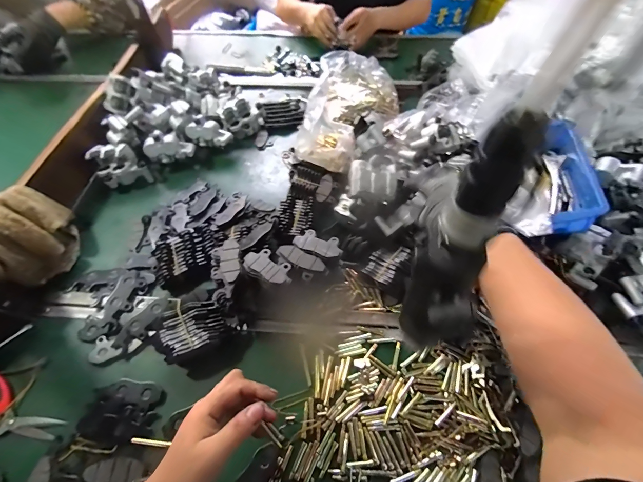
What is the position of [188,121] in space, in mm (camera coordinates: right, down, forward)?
(-287, -256, 628)

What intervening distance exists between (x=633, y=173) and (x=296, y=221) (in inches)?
21.20

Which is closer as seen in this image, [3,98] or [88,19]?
[3,98]

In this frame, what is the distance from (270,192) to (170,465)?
17.92 inches

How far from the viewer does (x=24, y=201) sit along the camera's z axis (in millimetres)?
460

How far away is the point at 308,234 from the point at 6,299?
1.546 ft

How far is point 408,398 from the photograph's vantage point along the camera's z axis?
401 millimetres

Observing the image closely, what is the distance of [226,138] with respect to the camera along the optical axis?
639 millimetres

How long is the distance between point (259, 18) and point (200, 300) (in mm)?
2558

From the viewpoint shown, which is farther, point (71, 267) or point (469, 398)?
point (71, 267)

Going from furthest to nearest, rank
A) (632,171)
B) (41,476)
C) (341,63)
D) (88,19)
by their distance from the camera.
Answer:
(88,19) → (341,63) → (632,171) → (41,476)

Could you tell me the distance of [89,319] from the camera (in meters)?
0.46

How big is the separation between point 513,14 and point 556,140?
16.78 inches

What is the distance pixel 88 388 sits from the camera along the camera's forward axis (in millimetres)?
406

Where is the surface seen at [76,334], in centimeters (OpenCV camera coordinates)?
(-38.3, 14.5, 45.0)

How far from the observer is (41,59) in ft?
2.96

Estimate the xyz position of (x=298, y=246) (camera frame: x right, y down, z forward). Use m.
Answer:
(-0.036, 0.008, 0.443)

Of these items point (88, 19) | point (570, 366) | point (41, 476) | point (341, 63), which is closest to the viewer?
point (570, 366)

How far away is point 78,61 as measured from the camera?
98.7cm

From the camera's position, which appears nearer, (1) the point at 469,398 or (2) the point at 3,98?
(1) the point at 469,398

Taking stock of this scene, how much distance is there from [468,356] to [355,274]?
0.668 feet

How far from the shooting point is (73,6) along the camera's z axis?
86.8cm

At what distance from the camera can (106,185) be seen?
1.930ft
